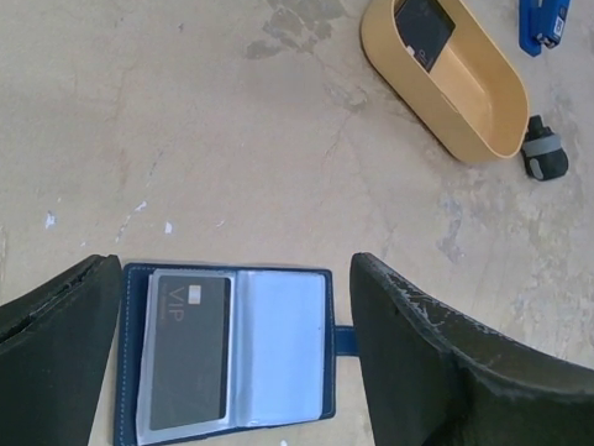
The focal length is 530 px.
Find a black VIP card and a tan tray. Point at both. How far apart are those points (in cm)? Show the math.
Black VIP card: at (193, 314), depth ≈ 31.9 cm
Tan tray: at (487, 113), depth ≈ 52.9 cm
Difference across the image ≈ 30.4 cm
Depth difference = 52.9 − 31.9 = 21.0 cm
Total distance = √(difference across the image² + depth difference²) = √(30.4² + 21.0²) = 36.9 cm
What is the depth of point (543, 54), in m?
0.626
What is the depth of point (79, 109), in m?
0.315
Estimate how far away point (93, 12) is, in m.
0.329
